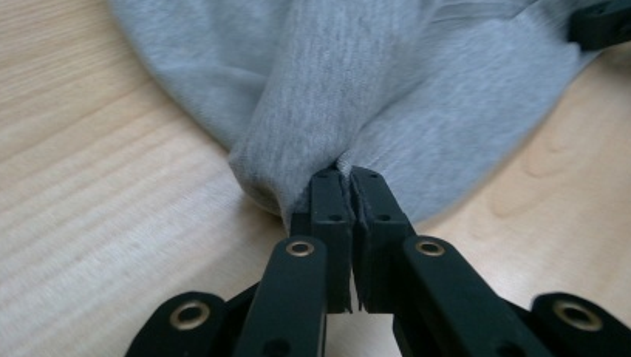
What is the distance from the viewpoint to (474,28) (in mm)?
167

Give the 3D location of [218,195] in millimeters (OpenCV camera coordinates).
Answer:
(-33, 6, 114)

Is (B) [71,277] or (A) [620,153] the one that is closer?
(B) [71,277]

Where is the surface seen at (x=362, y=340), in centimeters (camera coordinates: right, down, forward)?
(1.4, 4.9, 10.1)

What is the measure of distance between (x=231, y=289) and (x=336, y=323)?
0.033 metres

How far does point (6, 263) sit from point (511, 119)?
0.183 meters

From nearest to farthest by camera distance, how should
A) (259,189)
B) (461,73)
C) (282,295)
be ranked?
1. (282,295)
2. (259,189)
3. (461,73)

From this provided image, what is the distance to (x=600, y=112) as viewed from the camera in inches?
6.80

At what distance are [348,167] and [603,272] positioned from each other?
11.0 cm

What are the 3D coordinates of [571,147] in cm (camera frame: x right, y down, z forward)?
(11.9, -1.4, 15.6)

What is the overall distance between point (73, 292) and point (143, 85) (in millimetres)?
77

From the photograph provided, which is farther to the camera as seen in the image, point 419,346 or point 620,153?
point 620,153

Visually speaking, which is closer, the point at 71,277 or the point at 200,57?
the point at 71,277

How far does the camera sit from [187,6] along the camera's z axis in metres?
0.131

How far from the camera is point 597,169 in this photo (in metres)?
0.153

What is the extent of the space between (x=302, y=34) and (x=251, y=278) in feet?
0.242

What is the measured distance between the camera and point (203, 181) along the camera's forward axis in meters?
0.115

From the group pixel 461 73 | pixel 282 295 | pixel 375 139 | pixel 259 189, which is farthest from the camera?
pixel 461 73

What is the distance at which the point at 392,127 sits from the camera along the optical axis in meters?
0.119

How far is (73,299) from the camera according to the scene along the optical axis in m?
0.092

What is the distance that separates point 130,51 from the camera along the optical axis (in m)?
0.132

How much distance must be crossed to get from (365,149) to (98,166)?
0.294ft

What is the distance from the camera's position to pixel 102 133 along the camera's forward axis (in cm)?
11.6
